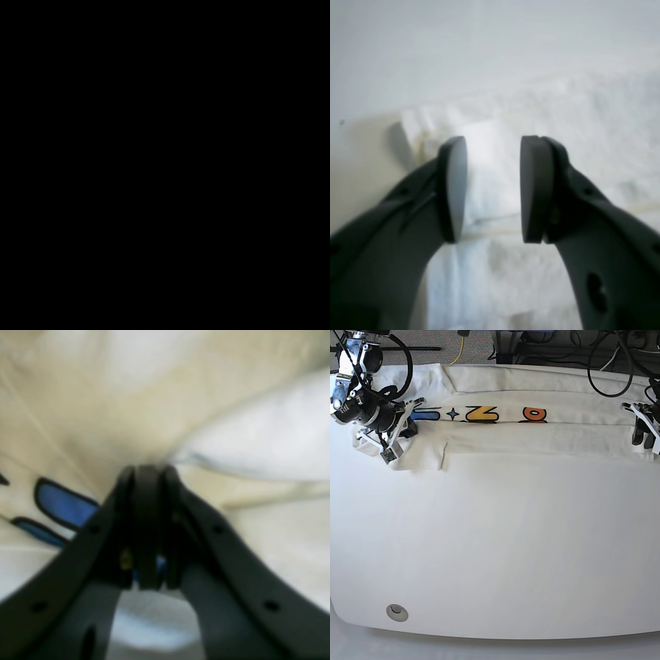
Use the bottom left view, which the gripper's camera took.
From where the picture was taken, pixel [130, 372] is about 14.4 cm away.
Of pixel [262, 576] and pixel [199, 397], the shallower in depth is pixel [262, 576].
In camera coordinates, pixel [280, 412] has a depth of 13.6 cm.
Pixel [320, 422] sits 13.5 cm from the camera.
The distance from the camera to pixel [130, 370] comes out to 14.4 cm.
Seen from the camera, pixel [90, 400] lies at a depth of 14.6 cm.
A straight line from pixel [280, 412] to pixel [130, 372] would be 7.4 cm long.
Pixel [262, 576] and pixel [130, 370] are 11.8 cm apart.
